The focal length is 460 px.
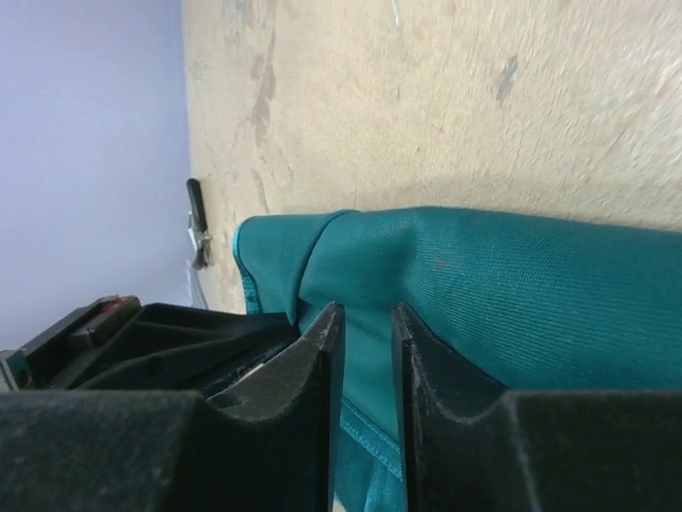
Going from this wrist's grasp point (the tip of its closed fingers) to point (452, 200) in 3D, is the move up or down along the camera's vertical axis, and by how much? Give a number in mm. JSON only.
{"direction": "up", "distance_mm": 33}

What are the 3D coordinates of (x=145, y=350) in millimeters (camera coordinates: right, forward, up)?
(-94, 229, -46)

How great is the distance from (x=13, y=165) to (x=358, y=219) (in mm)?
534

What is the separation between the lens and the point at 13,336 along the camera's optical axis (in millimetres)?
637

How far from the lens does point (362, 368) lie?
18.2 cm

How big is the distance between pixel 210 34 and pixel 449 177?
1.037ft

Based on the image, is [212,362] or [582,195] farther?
[212,362]

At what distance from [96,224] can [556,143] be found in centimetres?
62.1

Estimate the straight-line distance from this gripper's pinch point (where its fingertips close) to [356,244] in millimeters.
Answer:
23

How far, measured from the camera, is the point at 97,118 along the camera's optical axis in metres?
0.54

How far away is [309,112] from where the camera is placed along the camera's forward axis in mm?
212

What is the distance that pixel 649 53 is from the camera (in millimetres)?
74

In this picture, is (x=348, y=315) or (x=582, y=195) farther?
(x=348, y=315)

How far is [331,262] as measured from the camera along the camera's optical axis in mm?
172

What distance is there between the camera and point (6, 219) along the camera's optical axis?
560mm

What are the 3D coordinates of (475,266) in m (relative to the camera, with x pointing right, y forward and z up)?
(0.033, 0.110, -0.002)

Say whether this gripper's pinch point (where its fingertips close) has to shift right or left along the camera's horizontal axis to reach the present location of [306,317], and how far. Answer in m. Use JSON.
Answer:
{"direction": "left", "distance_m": 0.026}

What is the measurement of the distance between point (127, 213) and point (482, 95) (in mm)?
587

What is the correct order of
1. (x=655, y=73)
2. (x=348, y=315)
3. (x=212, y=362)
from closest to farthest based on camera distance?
1. (x=655, y=73)
2. (x=348, y=315)
3. (x=212, y=362)

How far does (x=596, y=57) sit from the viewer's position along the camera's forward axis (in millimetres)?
83

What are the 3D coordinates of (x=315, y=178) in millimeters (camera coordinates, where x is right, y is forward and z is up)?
(-11, 215, 35)

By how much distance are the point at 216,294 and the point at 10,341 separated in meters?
0.33

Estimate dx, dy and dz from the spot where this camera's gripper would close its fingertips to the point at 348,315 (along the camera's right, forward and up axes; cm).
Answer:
(-0.6, 3.2, -0.5)

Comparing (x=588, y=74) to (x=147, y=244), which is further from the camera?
(x=147, y=244)

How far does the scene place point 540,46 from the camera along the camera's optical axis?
94 mm

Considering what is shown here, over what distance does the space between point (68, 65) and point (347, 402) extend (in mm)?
500

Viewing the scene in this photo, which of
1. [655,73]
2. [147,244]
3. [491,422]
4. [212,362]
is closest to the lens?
[491,422]
